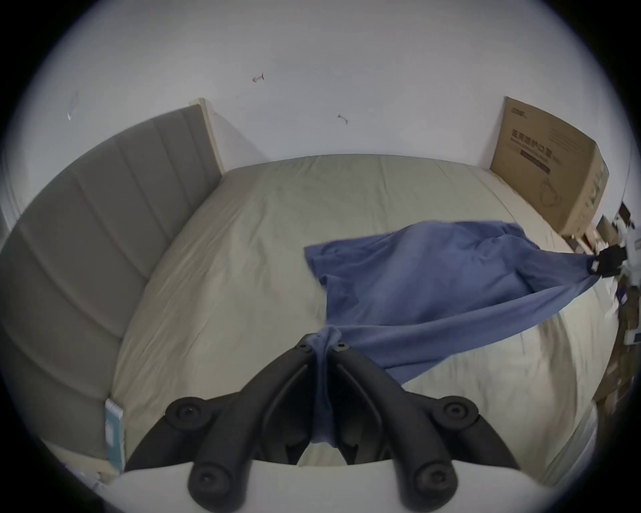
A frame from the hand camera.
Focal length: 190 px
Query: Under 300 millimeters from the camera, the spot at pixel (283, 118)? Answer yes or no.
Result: No
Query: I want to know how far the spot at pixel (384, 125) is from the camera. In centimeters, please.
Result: It's 68.0 centimeters away.
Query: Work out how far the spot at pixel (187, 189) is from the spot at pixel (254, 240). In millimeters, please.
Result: Approximately 380 millimeters.
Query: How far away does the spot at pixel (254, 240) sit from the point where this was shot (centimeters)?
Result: 39.8 centimeters, roughly.
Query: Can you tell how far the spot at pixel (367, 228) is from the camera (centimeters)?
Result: The spot at pixel (367, 228) sits about 39.8 centimeters away.
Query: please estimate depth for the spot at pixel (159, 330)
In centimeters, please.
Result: Roughly 25.5 centimeters.
